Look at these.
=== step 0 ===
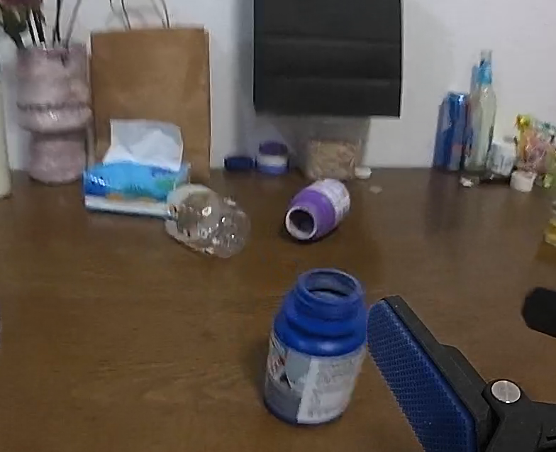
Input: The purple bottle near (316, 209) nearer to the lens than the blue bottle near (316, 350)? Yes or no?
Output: no
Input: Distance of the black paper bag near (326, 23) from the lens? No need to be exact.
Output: 65 cm
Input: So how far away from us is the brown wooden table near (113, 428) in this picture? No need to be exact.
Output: 26 cm
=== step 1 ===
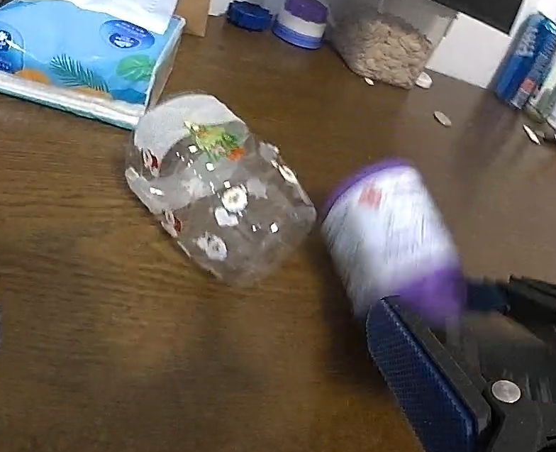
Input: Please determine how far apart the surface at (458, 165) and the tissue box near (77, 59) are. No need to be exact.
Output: 37 cm
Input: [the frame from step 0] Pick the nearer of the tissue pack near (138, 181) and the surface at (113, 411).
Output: the surface at (113, 411)
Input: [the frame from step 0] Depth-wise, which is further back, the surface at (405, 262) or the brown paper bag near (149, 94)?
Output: the brown paper bag near (149, 94)
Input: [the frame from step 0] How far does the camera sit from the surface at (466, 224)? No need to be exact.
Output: 64 cm
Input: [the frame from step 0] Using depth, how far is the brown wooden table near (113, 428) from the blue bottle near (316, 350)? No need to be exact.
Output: 14 cm
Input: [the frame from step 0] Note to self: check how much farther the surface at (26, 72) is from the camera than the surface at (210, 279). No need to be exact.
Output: 13 cm
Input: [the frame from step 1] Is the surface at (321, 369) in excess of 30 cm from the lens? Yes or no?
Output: no
